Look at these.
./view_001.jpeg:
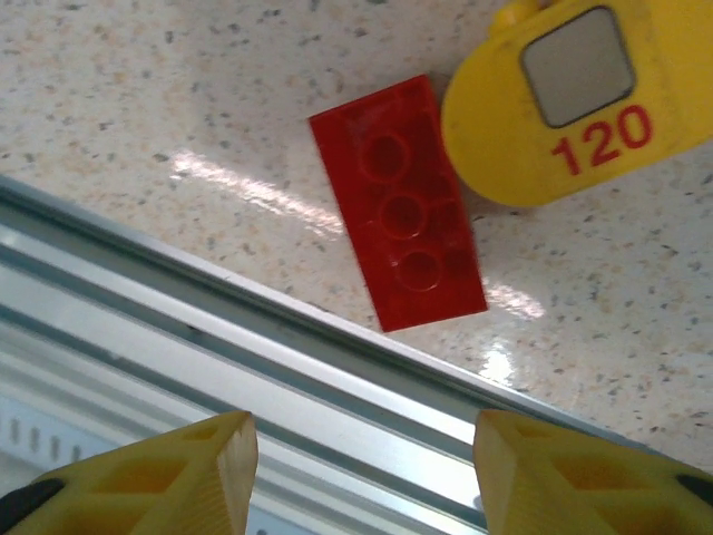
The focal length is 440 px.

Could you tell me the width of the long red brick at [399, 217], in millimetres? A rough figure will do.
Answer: Roughly 32 mm.
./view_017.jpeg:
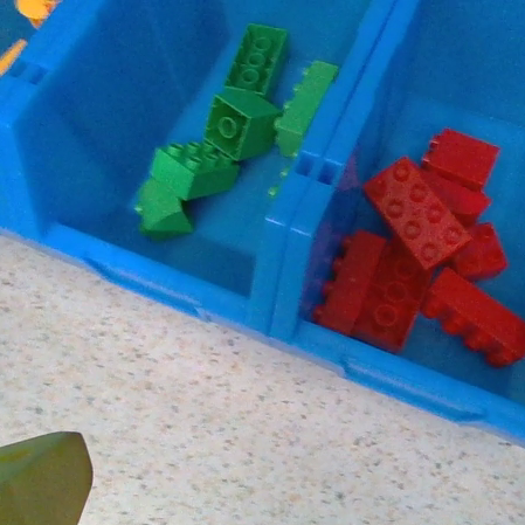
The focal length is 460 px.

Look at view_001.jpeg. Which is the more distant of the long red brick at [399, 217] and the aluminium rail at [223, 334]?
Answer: The aluminium rail.
